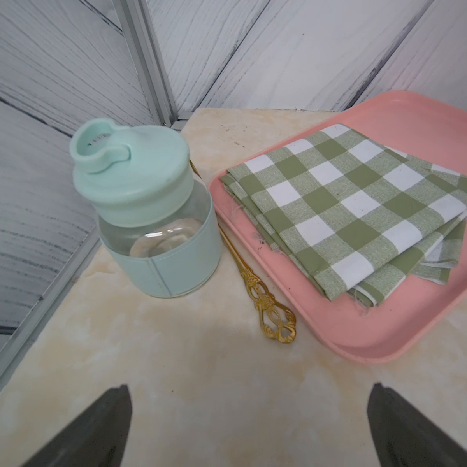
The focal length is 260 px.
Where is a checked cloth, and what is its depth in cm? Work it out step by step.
Pixel: (339, 201)
Endpoints: (290, 143), (418, 262)
Apparent size = √((418 − 290)² + (262 − 143)²) = 175 px
True size ≈ 15.8 cm
Distance = focal length × true size ÷ apparent size = 260 × 15.8 ÷ 175 = 23.5 cm
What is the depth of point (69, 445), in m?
0.064
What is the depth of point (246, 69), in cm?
35.7
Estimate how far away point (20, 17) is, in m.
0.241
